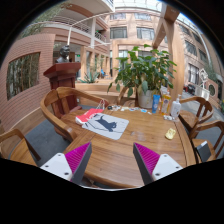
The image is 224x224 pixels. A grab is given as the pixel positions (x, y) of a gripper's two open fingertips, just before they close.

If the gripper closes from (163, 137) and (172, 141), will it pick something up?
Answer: No

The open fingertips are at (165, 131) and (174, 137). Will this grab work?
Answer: Yes

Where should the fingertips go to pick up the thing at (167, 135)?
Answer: [[165, 132], [174, 137]]

